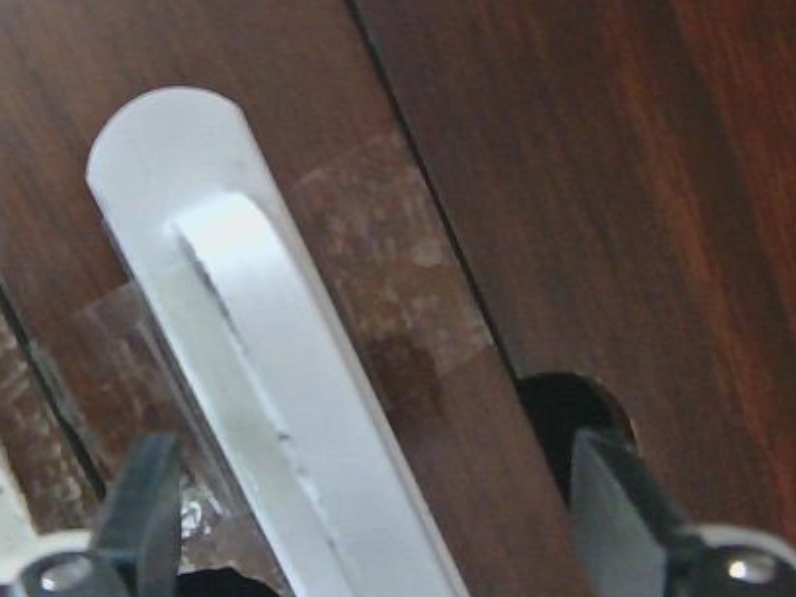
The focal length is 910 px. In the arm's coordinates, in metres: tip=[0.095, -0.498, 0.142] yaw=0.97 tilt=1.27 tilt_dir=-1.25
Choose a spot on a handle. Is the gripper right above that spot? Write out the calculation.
Handle: at (254, 330)
Where the gripper would land: (375, 450)
Error right in the picture ≈ -0.016 m
Error up in the picture ≈ 0.035 m
Picture right, in the arm's axes = (cos(yaw), sin(yaw)) = (cos(0.97), sin(0.97)) = (0.565, 0.825)
Picture up, in the arm's axes = (-sin(yaw), cos(yaw)) = (-0.825, 0.565)
Move = error right × picture right + error up × picture up = -0.016 × (0.565, 0.825) + 0.035 × (-0.825, 0.565) = (-0.038, 0.007) m
Target = tip + move = (0.095, -0.498) + (-0.038, 0.007) = (0.057, -0.491) m
Distance to move = √((-0.038)² + 0.007²) = 0.039 m
Lined up (within 0.02 m)? 0.039 ≥ 0.02, so no
